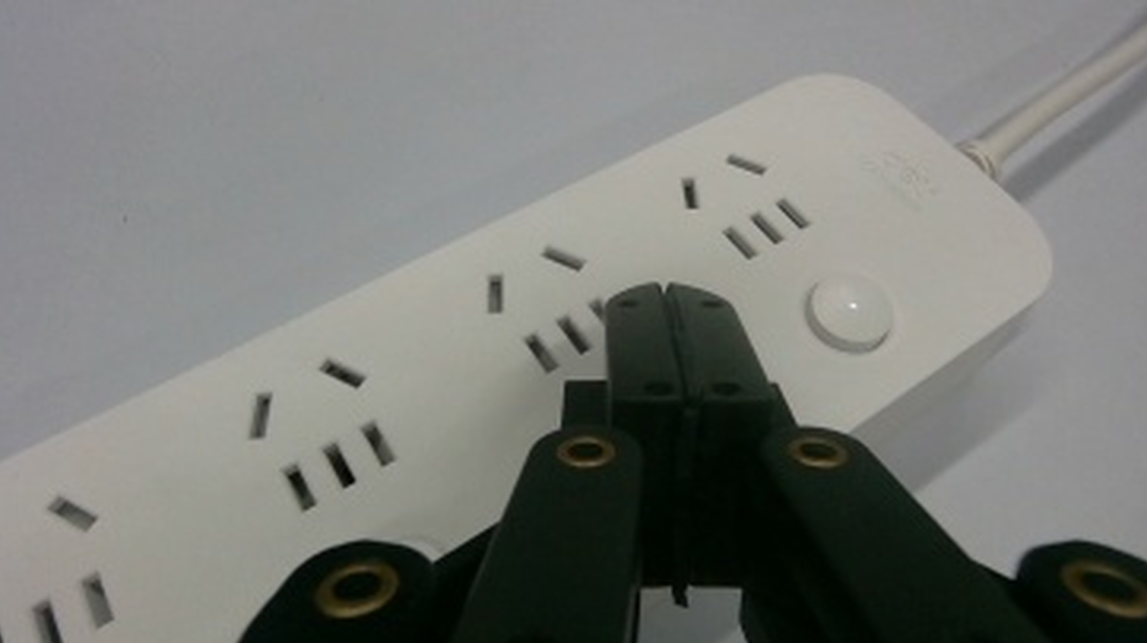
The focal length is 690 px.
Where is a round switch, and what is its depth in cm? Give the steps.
Location: (850, 311)
Endpoints: (806, 315), (891, 315)
Span in pixels = 891 − 806 = 85 px
True span ≈ 1.5 cm
Distance from the camera = focal length × true span ÷ span in pixels = 690 × 1.5 ÷ 85 = 12.2 cm
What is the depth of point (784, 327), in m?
0.119
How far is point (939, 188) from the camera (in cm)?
13.7
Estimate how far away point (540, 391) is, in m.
0.111
